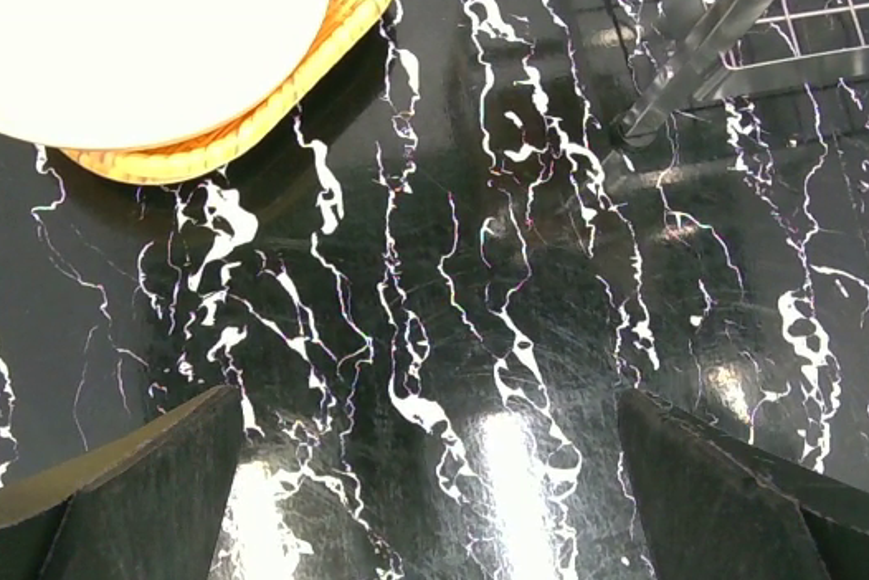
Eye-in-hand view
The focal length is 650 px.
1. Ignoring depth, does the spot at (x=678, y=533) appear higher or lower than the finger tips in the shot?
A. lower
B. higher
A
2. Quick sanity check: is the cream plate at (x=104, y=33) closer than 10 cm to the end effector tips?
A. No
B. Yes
A
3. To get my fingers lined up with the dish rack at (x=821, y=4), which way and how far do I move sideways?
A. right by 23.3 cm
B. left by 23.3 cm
A
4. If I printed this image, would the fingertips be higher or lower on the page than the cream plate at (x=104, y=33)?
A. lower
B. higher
A
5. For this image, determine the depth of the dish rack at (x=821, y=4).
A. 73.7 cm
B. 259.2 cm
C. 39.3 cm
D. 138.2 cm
C
